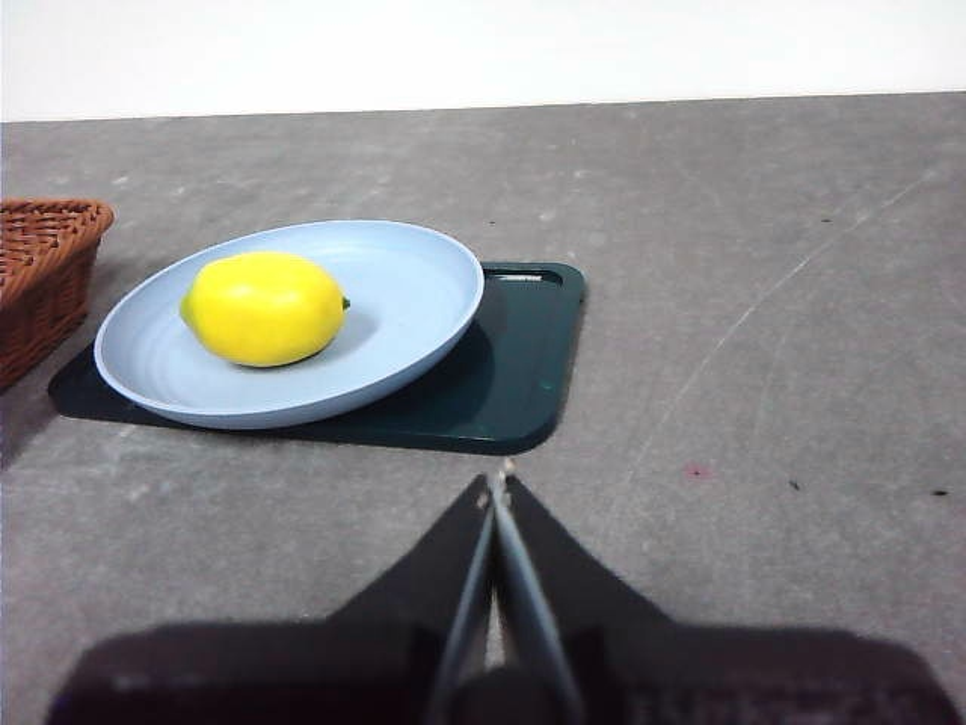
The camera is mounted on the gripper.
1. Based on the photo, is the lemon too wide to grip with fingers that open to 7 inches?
no
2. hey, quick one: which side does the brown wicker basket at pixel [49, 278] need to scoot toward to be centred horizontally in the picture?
right
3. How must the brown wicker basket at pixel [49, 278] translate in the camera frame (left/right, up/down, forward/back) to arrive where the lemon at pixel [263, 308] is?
right: 4.9 inches / down: 0.7 inches / back: 1.6 inches
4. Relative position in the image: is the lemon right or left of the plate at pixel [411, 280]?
left
